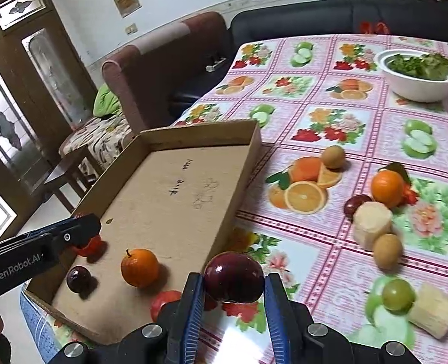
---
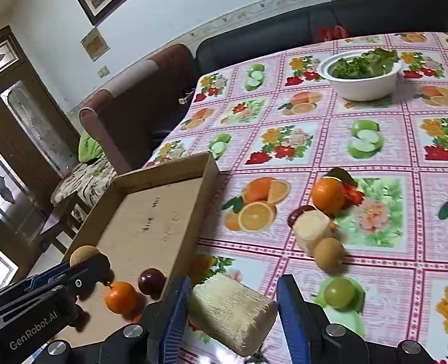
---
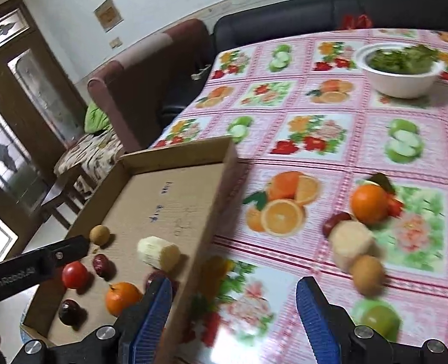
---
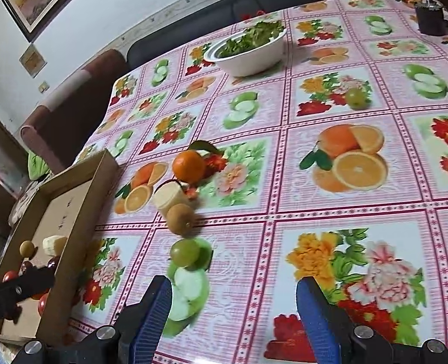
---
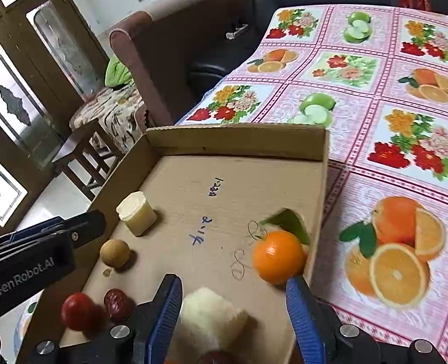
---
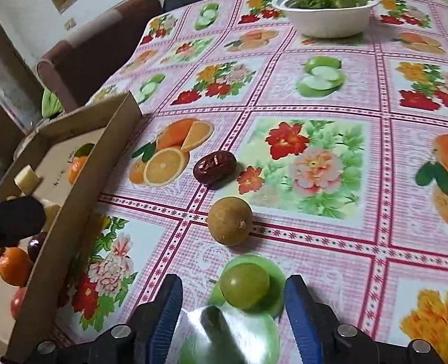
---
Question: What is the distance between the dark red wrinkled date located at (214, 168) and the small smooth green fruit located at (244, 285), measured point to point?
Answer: Somewhere around 88 millimetres.

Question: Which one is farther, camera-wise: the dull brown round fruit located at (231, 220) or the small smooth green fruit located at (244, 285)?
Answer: The dull brown round fruit, I'd say.

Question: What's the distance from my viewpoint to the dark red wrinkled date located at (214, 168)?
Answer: 181 millimetres from the camera.

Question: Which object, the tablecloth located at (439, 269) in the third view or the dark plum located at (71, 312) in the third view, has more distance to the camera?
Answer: Looks like the dark plum.

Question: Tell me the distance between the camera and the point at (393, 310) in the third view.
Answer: About 143 millimetres.

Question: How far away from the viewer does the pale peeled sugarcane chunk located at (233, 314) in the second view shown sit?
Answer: I'd say 98 millimetres.

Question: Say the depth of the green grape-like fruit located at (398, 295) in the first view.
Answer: Somewhere near 138 millimetres.

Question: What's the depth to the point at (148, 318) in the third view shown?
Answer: Close to 82 millimetres.

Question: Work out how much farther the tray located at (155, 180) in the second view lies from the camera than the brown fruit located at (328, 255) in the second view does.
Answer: Close to 238 millimetres.

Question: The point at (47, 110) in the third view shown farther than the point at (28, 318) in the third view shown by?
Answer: By about 2389 millimetres.

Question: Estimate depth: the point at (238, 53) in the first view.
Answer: The point at (238, 53) in the first view sits about 616 millimetres away.

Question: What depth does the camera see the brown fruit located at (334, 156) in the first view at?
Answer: 266 millimetres or so.

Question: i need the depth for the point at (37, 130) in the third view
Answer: That's 2491 millimetres.

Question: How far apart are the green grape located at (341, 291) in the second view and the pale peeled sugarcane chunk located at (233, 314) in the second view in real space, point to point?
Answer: About 108 millimetres, straight-line.

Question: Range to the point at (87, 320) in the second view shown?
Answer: The point at (87, 320) in the second view shown sits about 258 millimetres away.

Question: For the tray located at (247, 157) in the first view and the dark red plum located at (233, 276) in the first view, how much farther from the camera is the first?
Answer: 165 millimetres.

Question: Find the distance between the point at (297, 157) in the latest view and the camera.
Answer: 180 millimetres or so.

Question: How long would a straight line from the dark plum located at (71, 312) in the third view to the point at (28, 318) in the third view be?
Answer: 74 millimetres or so.

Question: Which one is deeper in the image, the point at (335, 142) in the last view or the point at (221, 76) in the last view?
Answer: I'd go with the point at (221, 76) in the last view.

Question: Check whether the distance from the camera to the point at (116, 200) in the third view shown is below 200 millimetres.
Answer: no

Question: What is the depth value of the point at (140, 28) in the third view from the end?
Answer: Around 1663 millimetres.

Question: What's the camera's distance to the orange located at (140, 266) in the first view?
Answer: Roughly 212 millimetres.

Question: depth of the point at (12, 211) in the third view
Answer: It's 2257 millimetres away.

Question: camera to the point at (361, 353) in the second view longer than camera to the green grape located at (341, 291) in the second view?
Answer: no

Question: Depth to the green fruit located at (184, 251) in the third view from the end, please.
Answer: 196 millimetres or so.

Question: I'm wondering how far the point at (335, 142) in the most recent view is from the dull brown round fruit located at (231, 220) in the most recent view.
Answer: Around 100 millimetres, point to point.

